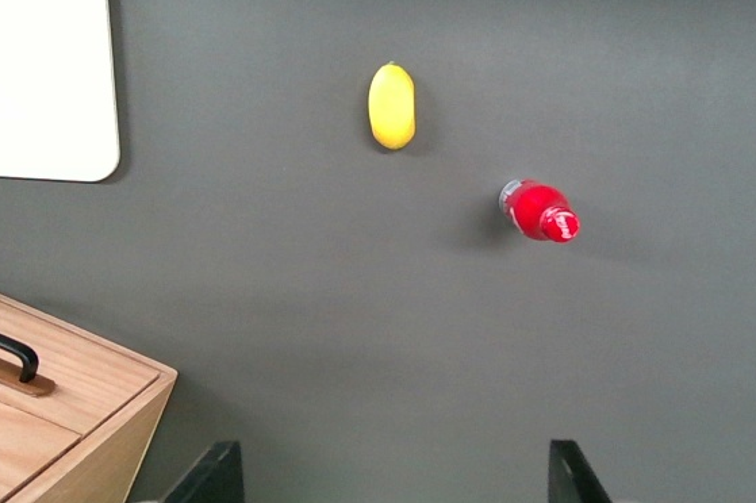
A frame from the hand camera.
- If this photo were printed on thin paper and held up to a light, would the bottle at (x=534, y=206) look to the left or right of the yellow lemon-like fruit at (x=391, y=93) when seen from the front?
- right
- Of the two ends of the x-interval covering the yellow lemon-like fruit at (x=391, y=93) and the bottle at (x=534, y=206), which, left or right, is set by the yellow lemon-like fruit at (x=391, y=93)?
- left
